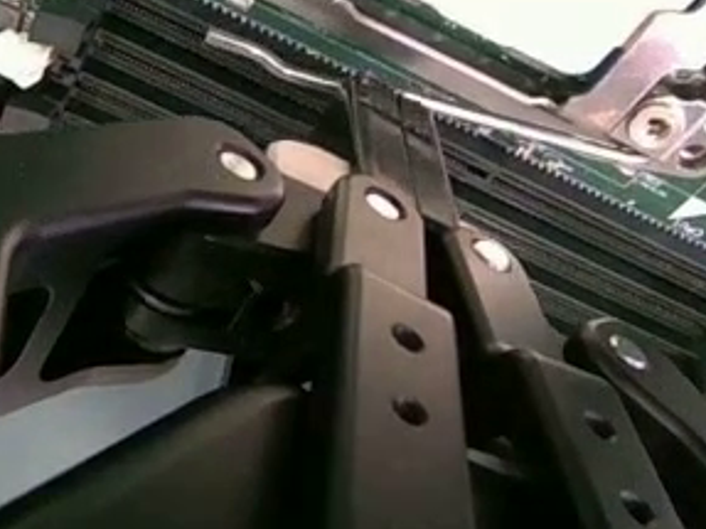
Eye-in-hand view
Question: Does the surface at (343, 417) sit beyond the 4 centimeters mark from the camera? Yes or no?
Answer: yes

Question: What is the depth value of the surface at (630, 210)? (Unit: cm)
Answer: Roughly 17.5 centimeters from the viewpoint.

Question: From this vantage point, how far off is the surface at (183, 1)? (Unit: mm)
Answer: Around 152 millimeters.

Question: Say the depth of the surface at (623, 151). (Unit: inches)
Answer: Estimated at 6.4 inches.

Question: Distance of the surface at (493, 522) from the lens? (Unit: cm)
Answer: Roughly 8.8 centimeters.

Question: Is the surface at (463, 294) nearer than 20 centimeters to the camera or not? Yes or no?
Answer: yes

